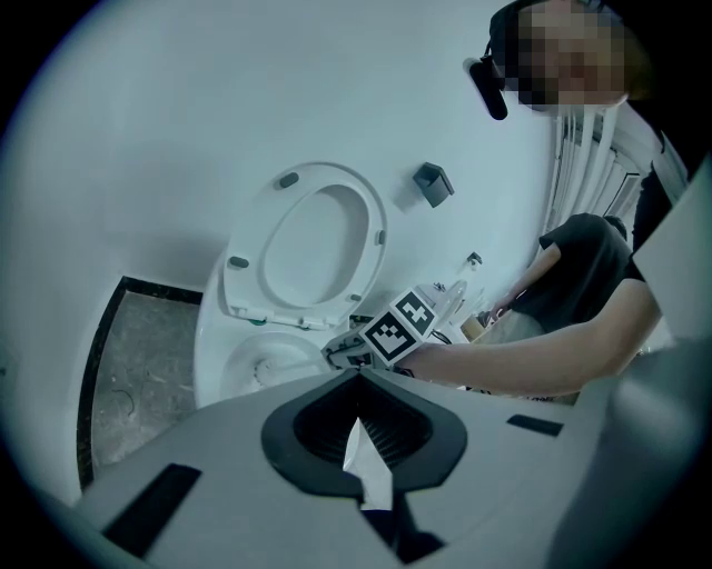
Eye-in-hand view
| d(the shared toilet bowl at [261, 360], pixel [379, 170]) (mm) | 813 |
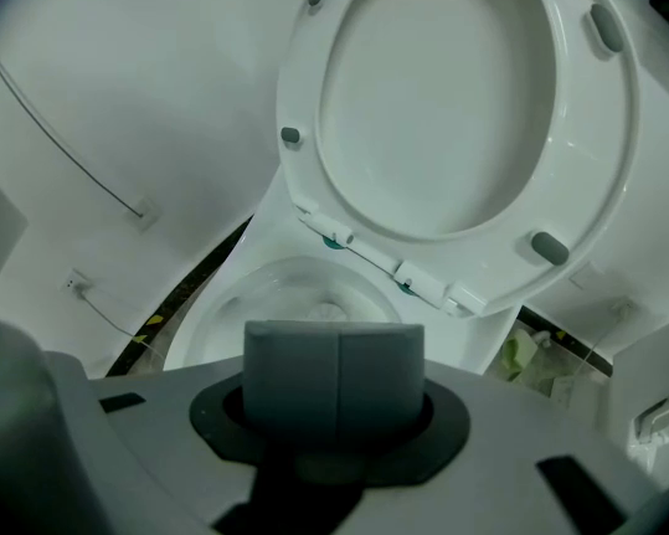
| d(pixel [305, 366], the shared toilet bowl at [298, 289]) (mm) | 308 |
